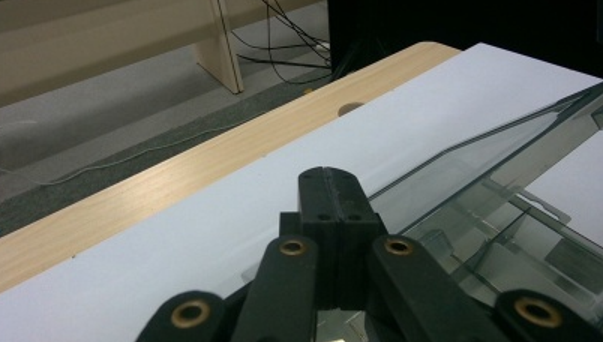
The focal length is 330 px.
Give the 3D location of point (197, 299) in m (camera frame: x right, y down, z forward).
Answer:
(-0.019, 0.023, 0.059)

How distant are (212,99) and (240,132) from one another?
1447 mm

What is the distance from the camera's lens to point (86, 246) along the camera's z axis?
1.031 feet

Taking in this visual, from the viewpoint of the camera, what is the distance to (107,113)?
1.755 metres

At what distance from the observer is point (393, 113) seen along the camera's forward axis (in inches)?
15.65

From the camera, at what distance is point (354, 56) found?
4.649 ft

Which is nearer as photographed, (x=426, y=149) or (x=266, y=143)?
(x=426, y=149)

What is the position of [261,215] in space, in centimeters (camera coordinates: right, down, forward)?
(-3.6, 4.1, 29.9)

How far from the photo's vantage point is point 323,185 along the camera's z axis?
104mm

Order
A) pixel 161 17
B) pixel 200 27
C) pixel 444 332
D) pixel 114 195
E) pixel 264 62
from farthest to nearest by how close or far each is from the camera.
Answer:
pixel 264 62 > pixel 200 27 > pixel 161 17 > pixel 114 195 > pixel 444 332

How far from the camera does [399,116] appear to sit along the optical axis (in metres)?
0.392

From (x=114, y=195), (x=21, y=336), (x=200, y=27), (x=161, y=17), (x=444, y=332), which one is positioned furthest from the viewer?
(x=200, y=27)

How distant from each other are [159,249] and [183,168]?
0.128 m

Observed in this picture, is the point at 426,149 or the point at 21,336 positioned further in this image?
the point at 426,149

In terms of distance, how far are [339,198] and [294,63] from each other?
6.520 ft

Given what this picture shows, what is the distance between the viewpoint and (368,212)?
0.275ft

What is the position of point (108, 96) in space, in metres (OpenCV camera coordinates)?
(-1.131, -0.436, 1.892)

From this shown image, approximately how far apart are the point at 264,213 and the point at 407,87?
26.7cm

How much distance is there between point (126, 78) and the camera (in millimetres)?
2033

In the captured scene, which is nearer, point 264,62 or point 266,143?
point 266,143

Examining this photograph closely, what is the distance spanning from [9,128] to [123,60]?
0.898 meters

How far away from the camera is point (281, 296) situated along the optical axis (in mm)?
57

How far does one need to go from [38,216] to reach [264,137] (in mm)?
1285
